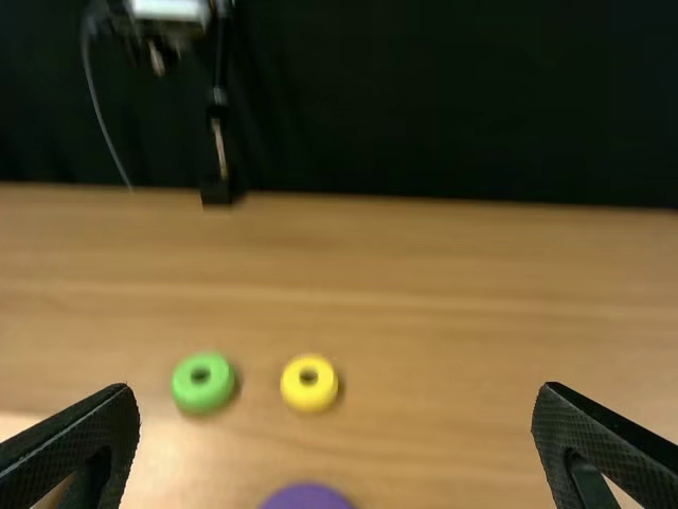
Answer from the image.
Query: Depth comparison between pixel 607,375 and pixel 540,317: which is farther?
Result: pixel 540,317
Query: What's the straight distance from pixel 607,375 over to pixel 540,317? Measure in centimetres.
Result: 8.2 cm
Query: Estimate, in the real 3D scene, the distance from pixel 217,345 to pixel 421,434. Measure in centimetres.
Result: 20.7 cm
Query: how far away is pixel 75,46 from the camera in this shot
Measure in centimetres.
Result: 64.4 cm
Query: What's the z-distance of pixel 578,309 from the camera? Measure in centimetres.
Result: 44.6 cm
Query: Which of pixel 421,434 and pixel 217,345 is the camera farther from?
Result: pixel 217,345
Query: What is the depth value of pixel 586,183? Measure in centimetres.
Result: 71.3 cm
